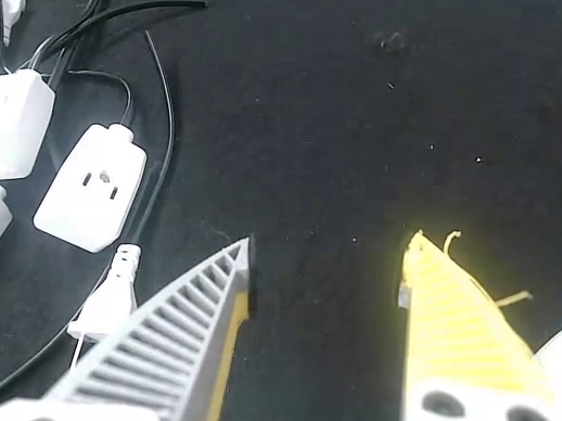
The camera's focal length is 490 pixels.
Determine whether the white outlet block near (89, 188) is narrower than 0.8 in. no
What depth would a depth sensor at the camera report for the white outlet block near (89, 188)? roughly 7.9 in
